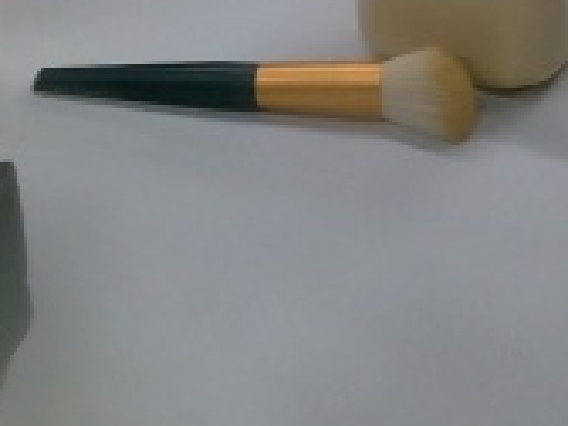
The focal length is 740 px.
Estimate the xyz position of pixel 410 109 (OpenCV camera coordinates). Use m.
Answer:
(0.043, -0.035, 0.246)

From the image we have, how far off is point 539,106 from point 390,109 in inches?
2.21

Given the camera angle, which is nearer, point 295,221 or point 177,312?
point 177,312

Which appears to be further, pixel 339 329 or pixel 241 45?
pixel 241 45

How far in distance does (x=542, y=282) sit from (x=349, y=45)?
14.4cm

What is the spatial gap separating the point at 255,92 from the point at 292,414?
12.6 cm

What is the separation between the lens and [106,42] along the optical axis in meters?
0.32

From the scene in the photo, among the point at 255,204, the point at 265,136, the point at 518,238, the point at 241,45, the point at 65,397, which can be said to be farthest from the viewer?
the point at 241,45

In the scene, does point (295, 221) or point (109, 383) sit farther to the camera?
point (295, 221)

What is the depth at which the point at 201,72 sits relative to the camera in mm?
272

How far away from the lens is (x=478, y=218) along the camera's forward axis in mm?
219

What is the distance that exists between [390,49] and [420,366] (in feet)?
0.46

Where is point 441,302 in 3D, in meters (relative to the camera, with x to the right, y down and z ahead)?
(0.042, 0.023, 0.197)

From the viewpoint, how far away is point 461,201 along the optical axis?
0.741 feet

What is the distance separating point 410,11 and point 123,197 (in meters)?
0.12

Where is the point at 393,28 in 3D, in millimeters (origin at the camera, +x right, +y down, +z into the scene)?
(42, -70, 271)

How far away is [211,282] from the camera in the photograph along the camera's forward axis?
0.690 feet

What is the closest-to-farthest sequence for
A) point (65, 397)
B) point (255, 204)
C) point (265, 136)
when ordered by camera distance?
point (65, 397), point (255, 204), point (265, 136)

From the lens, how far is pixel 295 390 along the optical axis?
0.18m

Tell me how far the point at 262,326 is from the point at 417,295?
0.04m

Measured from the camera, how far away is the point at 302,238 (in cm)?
22.0

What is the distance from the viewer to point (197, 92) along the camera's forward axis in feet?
0.89

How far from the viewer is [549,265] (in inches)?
7.99
